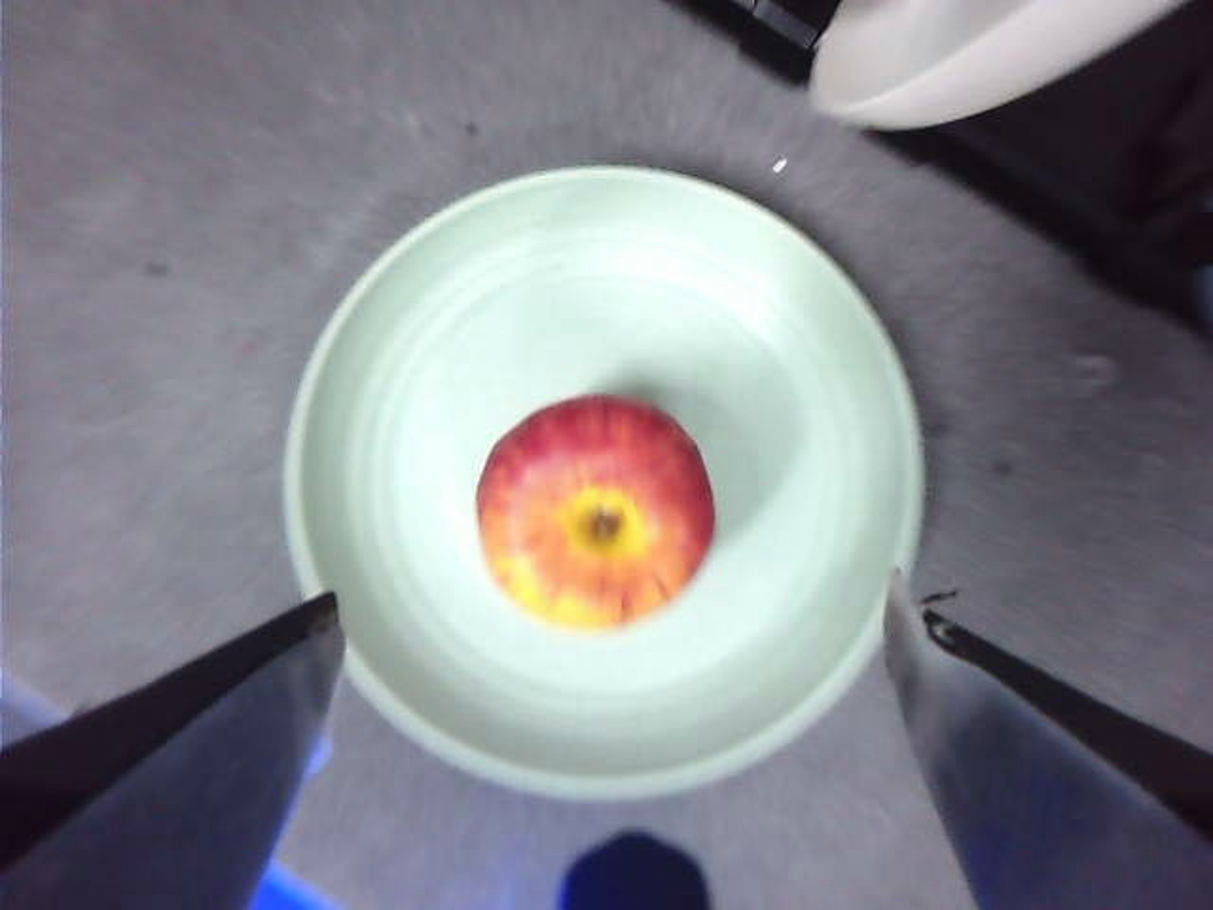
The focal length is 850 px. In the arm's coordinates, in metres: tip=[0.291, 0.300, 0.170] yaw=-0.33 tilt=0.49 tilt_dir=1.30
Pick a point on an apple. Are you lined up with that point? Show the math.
Apple: pixel (597, 509)
Going straight down, the gripper lands at: (628, 589)
Error right in the image ~ -0.008 m
Error up in the image ~ 0.021 m
Image right, in the arm's axes = (cos(yaw), sin(yaw)) = (cos(-0.33), sin(-0.33)) = (0.946, -0.324)
Image up, in the arm's axes = (-sin(yaw), cos(yaw)) = (0.324, 0.946)
Move = error right * image right + error up * image up = -0.008 * (0.946, -0.324) + 0.021 * (0.324, 0.946) = (-0.001, 0.022) m
Target = tip + move = (0.291, 0.300) + (-0.001, 0.022) = (0.290, 0.322) m
Distance to move = sqrt((-0.001)**2 + 0.022**2) = 0.022 m
Lined up (within 0.02 m)? 0.022 >= 0.02, so no
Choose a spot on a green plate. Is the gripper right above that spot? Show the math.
Green plate: pixel (438, 323)
Going straight down, the gripper lands at: (628, 589)
Error right in the image ~ -0.067 m
Error up in the image ~ 0.087 m
Image right, in the arm's axes = (cos(yaw), sin(yaw)) = (cos(-0.33), sin(-0.33)) = (0.946, -0.324)
Image up, in the arm's axes = (-sin(yaw), cos(yaw)) = (0.324, 0.946)
Move = error right * image right + error up * image up = -0.067 * (0.946, -0.324) + 0.087 * (0.324, 0.946) = (-0.035, 0.104) m
Target = tip + move = (0.291, 0.300) + (-0.035, 0.104) = (0.256, 0.404) m
Distance to move = sqrt((-0.035)**2 + 0.104**2) = 0.110 m
Lined up (within 0.02 m)? 0.110 >= 0.02, so no
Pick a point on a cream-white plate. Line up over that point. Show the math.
Cream-white plate: pixel (967, 46)
Going straight down, the gripper lands at: (628, 589)
Error right in the image ~ 0.066 m
Error up in the image ~ 0.110 m
Image right, in the arm's axes = (cos(yaw), sin(yaw)) = (cos(-0.33), sin(-0.33)) = (0.946, -0.324)
Image up, in the arm's axes = (-sin(yaw), cos(yaw)) = (0.324, 0.946)
Move = error right * image right + error up * image up = 0.066 * (0.946, -0.324) + 0.110 * (0.324, 0.946) = (0.098, 0.083) m
Target = tip + move = (0.291, 0.300) + (0.098, 0.083) = (0.389, 0.383) m
Distance to move = sqrt(0.098**2 + 0.083**2) = 0.128 m
Lined up already (within 0.02 m)? 0.128 >= 0.02, so no
